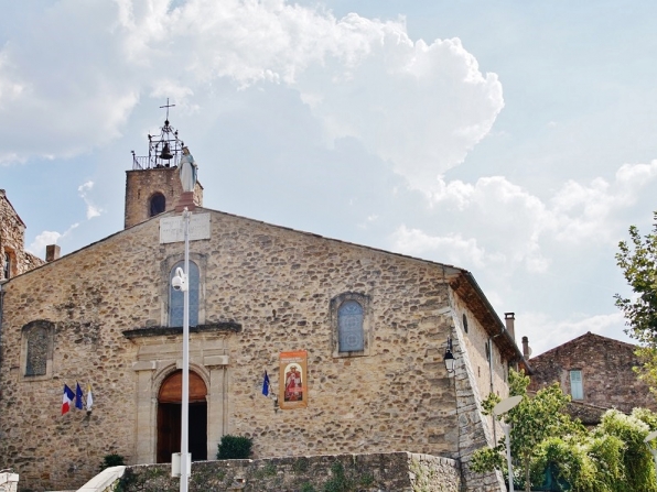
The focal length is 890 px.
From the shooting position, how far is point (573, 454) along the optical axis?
905 inches

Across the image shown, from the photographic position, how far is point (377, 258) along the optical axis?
2295 cm

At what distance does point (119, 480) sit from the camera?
18.8 metres

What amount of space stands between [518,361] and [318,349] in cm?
1593

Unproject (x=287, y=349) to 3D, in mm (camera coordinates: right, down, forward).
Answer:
(-1071, 2684, 23083)

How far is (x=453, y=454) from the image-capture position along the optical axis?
21003mm

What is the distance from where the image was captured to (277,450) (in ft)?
73.4

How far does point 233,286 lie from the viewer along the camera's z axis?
78.8 feet

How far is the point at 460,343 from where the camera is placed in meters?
21.8

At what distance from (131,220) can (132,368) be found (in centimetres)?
1436

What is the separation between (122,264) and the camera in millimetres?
24906

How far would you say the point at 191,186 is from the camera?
1895 cm

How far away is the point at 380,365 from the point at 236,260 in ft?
16.4

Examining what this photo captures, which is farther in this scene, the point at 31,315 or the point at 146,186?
the point at 146,186

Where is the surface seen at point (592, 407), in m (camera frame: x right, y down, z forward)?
(10.80, 6.63, 36.59)

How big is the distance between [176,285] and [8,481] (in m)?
6.74

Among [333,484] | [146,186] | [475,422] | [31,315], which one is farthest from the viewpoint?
[146,186]

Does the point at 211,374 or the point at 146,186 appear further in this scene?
the point at 146,186

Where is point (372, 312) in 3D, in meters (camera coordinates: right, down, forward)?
(1.10, 1.68, 22.64)

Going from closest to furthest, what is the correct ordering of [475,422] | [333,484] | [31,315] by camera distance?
1. [333,484]
2. [475,422]
3. [31,315]

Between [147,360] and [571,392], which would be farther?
[571,392]

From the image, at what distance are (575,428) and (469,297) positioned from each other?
207 inches

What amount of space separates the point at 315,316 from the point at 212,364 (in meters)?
3.02
